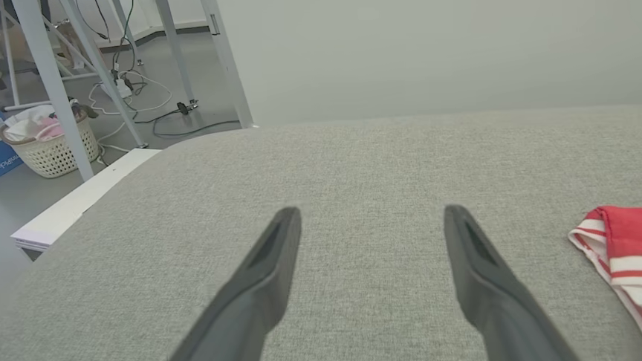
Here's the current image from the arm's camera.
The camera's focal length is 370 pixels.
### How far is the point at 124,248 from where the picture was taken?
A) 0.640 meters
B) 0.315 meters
B

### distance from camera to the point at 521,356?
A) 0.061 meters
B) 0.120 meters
A

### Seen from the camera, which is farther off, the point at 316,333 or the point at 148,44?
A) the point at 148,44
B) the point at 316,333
A

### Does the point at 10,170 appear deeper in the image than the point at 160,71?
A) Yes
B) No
B

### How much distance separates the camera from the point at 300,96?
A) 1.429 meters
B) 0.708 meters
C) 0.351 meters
B

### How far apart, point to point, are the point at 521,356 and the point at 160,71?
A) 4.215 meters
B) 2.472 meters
B

